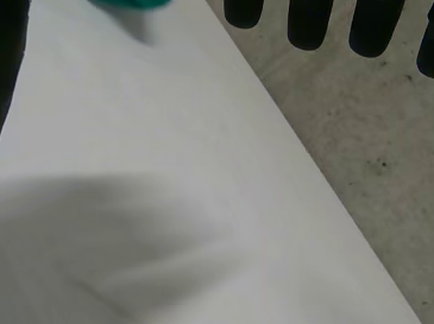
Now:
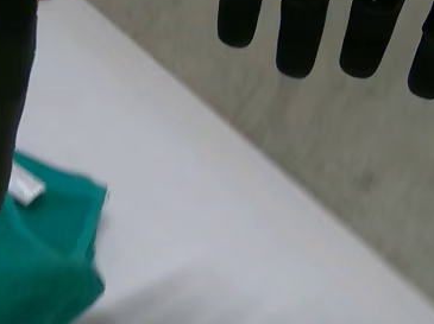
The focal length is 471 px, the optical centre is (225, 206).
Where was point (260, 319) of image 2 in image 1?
[259, 261]
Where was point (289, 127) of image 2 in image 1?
[315, 93]
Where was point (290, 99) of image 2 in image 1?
[324, 64]
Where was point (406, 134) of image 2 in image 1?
[432, 129]
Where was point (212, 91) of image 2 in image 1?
[245, 36]
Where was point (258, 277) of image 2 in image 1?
[262, 221]
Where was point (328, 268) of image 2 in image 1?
[326, 238]
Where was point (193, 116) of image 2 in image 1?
[222, 53]
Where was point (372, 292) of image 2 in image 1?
[361, 275]
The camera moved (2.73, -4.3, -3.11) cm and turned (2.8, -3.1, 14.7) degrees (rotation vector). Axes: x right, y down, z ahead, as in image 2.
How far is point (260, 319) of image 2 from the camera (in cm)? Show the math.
In image 1: (259, 261)
Lens distortion: small
Corrected for the turn = (259, 261) rotated by (-2.8, 3.1, -14.7) degrees = (301, 271)
Parallax in y = 271 - 319 = -48 px
Pixels from centre = 271 - 206 = 65 px
Depth = (focal length · move down - pixels from centre · move ahead) / parallax = (471 · (-4.3) - 65 · (-3.11)) / (-48) = (-2025.3 - (-202.15)) / (-48) = -1823.15 / (-48) = 38.0 cm
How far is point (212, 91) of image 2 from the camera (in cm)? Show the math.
In image 1: (245, 36)
Lens distortion: small
Corrected for the turn = (245, 36) rotated by (-2.8, 3.1, -14.7) degrees = (229, 58)
Parallax in y = 58 - 91 = -33 px
Pixels from centre = 58 - 206 = -148 px
Depth = (focal length · move down - pixels from centre · move ahead) / parallax = (471 · (-4.3) - (-148) · (-3.11)) / (-33) = (-2025.3 - 460.28) / (-33) = -2485.58 / (-33) = 75.3 cm
